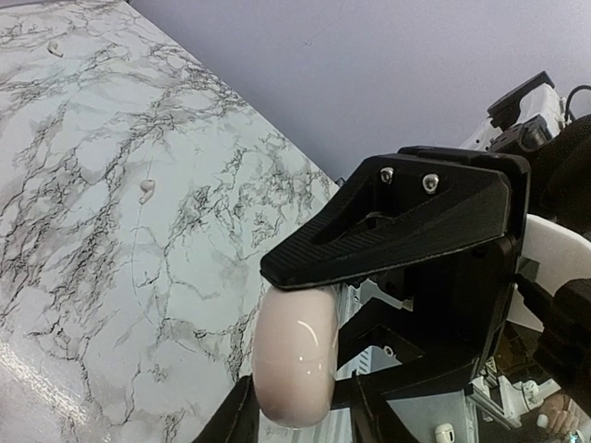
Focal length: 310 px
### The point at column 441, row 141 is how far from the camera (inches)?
25 in

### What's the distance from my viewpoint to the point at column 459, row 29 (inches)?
20 in

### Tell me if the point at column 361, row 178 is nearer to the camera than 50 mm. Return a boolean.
false

